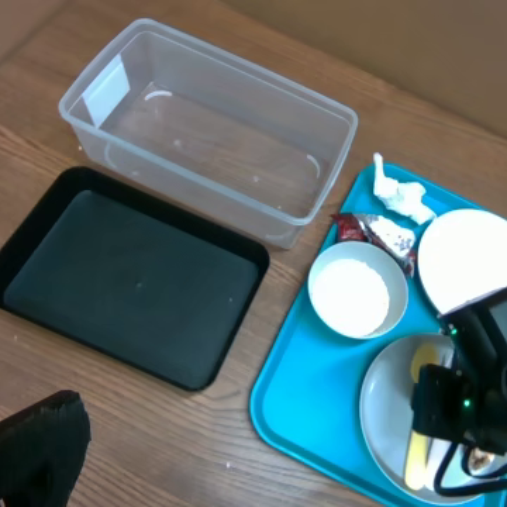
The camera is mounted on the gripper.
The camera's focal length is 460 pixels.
Input: Could you tell me whether the black tray would fit into a gap 30cm wide?
Output: yes
Input: What is the length of the black tray at its widest or tallest, whichever is longer? Tell me briefly.
Output: 27.4cm.
Input: How far from the camera would you say the black tray is? Tell me briefly.
Output: Around 53.9cm.
Input: Depth to the round pale plate @ [478, 255], please. Tell me briefly.
Output: About 63.1cm.
